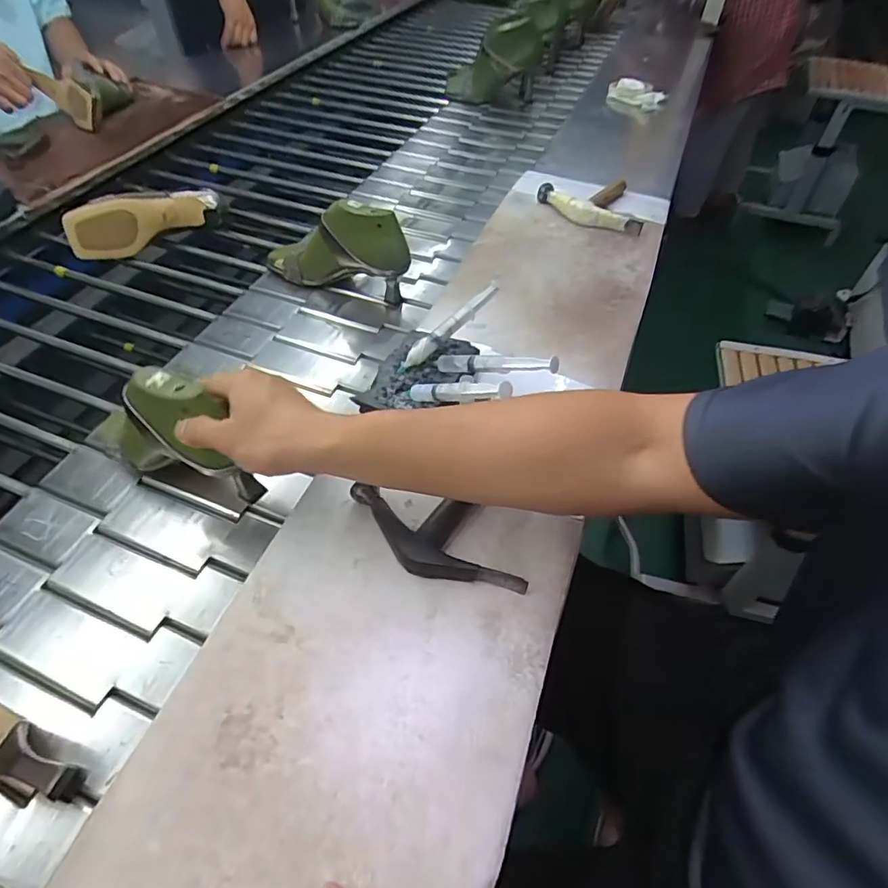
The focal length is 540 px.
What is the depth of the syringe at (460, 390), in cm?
48.5
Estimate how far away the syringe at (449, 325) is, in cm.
56.8
